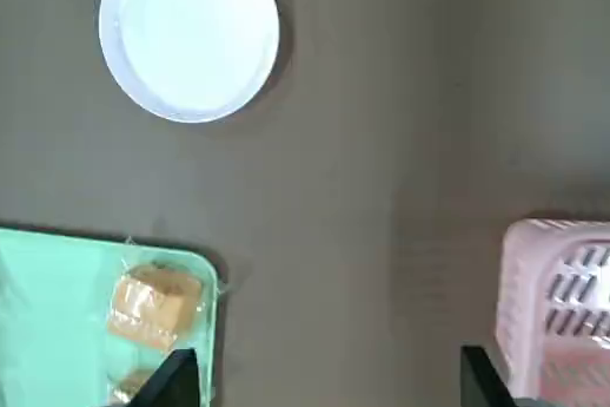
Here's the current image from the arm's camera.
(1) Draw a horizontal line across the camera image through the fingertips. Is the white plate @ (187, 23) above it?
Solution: Yes.
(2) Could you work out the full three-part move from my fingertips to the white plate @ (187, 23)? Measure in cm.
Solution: 16.9 centimeters left, 19.0 centimeters up and 33.8 centimeters forward.
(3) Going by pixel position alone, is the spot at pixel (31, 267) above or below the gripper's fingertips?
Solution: Above.
